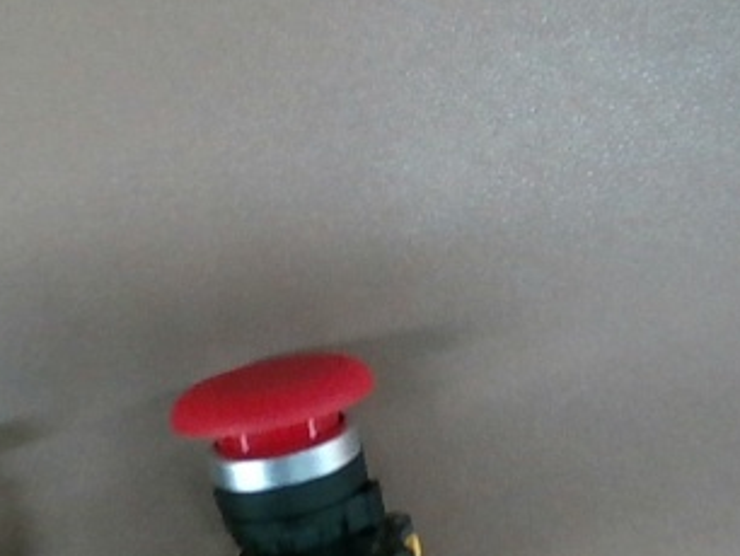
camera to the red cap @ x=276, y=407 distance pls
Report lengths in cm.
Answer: 17.3 centimetres.
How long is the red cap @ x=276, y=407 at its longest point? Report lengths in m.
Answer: 0.039 metres.
